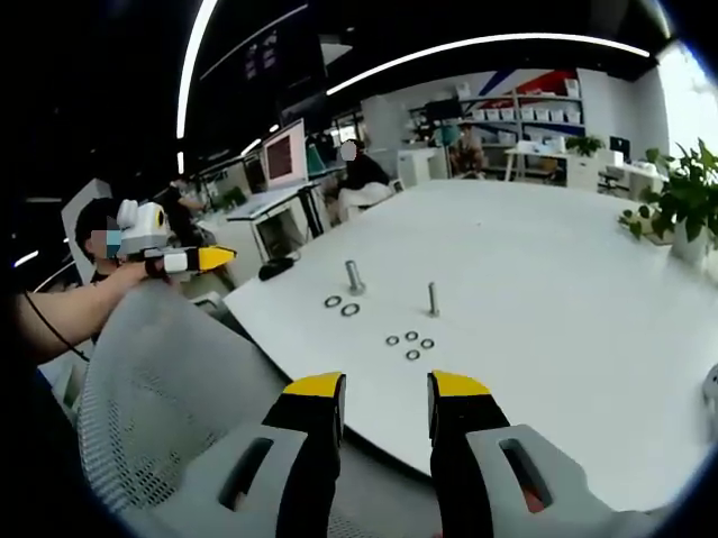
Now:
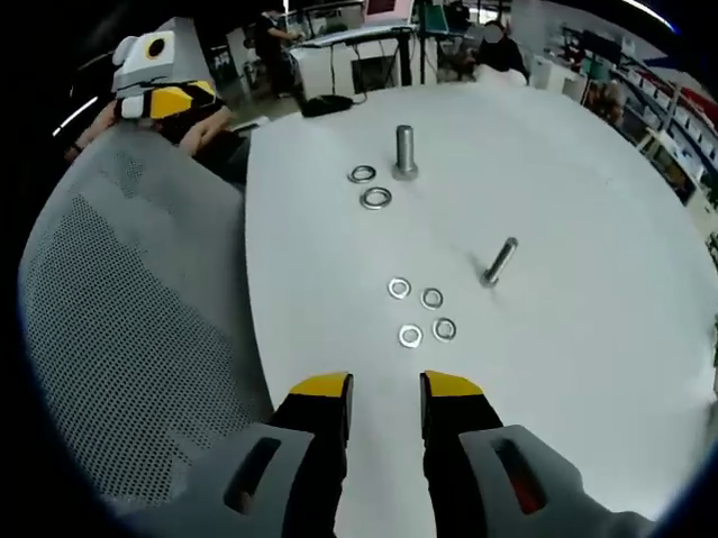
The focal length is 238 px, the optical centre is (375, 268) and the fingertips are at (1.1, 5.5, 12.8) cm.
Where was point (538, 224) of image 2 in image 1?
[452, 270]
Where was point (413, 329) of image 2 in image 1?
[411, 352]
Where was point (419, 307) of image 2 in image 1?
[407, 342]
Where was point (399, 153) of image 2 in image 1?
[351, 279]
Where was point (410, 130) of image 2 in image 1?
[353, 263]
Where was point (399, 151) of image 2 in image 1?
[351, 278]
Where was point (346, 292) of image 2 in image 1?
[364, 357]
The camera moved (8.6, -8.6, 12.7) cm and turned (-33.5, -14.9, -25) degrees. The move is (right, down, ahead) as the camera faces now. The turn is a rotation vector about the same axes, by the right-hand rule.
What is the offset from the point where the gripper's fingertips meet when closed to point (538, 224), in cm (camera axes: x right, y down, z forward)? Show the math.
In image 1: (452, 270)
Lens distortion: too large to triangulate
Depth ~ 22.7 cm
Right of the camera ~ 19.1 cm
Down from the camera ~ -5.2 cm
From the fingertips = (right, down, depth) - fingertips = (19.1, -5.2, 22.7) - (1.1, 5.5, 12.8) = (18.0, -10.7, 9.9) cm
Between the fingers? no
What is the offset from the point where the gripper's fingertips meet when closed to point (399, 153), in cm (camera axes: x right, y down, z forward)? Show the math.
In image 1: (351, 279)
Lens distortion: small
Corrected for the turn = (351, 279) rotated by (33.5, 14.9, 25) degrees = (446, 131)
Shift in x = 446 - 399 = 47 px
Pixels from centre = 446 - 375 = 71 px
Depth = (focal length * move right - pixels from centre * move ahead) / shift = (238 * 8.6 - 71 * 12.7) / 47 = (2046.8 - 901.7) / 47 = 1145.1 / 47 = 24.4 cm
Right of the camera ~ 2.7 cm
Down from the camera ~ -12.9 cm
From the fingertips = (right, down, depth) - fingertips = (2.7, -12.9, 24.4) - (1.1, 5.5, 12.8) = (1.6, -18.4, 11.6) cm
Between the fingers? no
